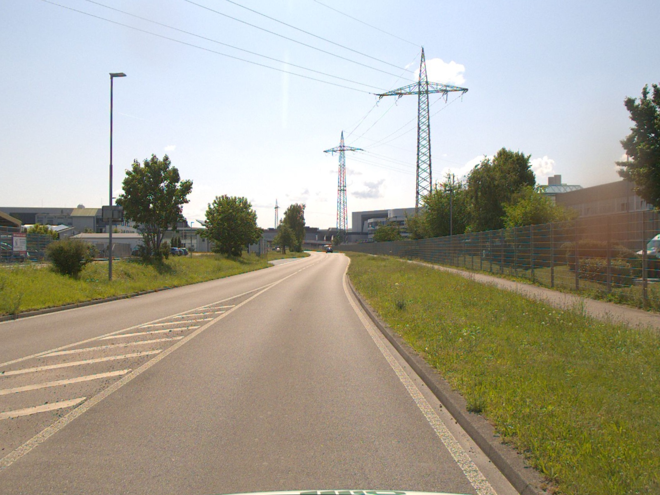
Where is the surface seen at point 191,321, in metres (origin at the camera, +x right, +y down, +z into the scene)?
(-2.93, 1.50, 14.02)

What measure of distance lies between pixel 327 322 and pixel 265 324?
127 cm

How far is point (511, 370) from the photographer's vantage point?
723cm

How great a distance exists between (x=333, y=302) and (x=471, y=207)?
45239mm

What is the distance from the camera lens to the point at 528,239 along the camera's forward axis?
25146mm

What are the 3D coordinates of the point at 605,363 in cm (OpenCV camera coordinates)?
(314, 126, 766)

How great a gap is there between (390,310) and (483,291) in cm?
524

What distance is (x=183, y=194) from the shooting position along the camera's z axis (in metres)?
41.8

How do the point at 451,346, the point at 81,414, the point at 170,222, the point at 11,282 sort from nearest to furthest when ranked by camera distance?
the point at 81,414 → the point at 451,346 → the point at 11,282 → the point at 170,222

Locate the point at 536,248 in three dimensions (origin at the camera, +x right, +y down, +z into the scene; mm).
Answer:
(7413, 50, 24118)

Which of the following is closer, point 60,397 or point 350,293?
point 60,397

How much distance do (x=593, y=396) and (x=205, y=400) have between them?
3.73m

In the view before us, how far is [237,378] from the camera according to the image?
26.1ft

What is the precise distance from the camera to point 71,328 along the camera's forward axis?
13.2 meters

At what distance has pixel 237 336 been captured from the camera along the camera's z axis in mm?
11664

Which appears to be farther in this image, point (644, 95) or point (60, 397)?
point (644, 95)

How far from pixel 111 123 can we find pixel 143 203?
1446 cm

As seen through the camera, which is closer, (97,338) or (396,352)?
(396,352)

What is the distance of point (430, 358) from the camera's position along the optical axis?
8.30 meters

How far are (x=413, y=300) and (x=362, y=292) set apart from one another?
3728 mm

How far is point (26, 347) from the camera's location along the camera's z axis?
10413 millimetres

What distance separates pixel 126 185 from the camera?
41.2 m

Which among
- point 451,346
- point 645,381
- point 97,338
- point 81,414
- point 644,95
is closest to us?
point 81,414
